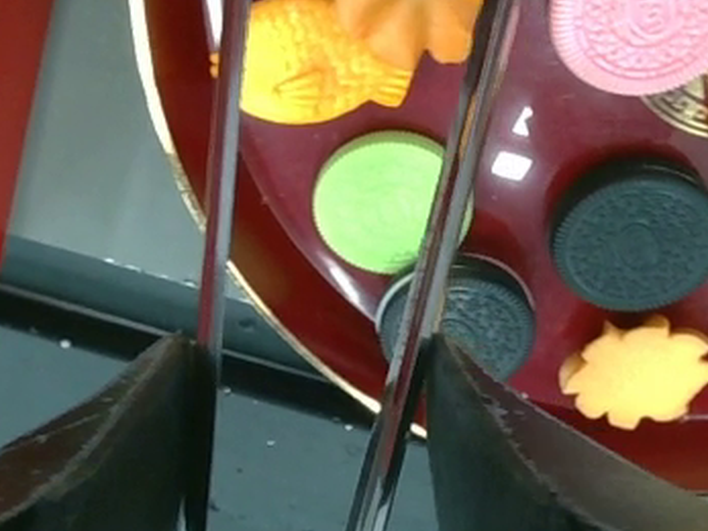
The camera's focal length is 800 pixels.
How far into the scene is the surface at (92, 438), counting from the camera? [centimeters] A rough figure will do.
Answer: Roughly 9cm.
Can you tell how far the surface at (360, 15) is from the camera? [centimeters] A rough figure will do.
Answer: Somewhere near 18cm.
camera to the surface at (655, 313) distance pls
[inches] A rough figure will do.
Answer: That's 10in.
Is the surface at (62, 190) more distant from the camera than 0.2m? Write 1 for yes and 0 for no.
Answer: 1
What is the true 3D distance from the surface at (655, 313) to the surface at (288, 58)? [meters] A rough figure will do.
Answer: Estimated: 0.14m.
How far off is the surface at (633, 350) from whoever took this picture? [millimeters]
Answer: Estimated at 241mm.
